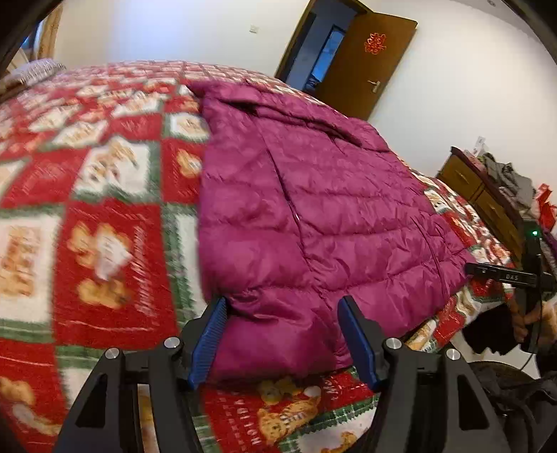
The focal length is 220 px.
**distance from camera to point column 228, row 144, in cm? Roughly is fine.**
18 cm

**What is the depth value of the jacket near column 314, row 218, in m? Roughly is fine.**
0.17 m

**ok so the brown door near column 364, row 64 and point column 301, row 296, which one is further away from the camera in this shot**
the brown door near column 364, row 64

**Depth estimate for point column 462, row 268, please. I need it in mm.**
214 mm

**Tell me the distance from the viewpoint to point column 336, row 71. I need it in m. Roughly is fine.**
2.14 m

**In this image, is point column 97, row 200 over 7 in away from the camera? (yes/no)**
no

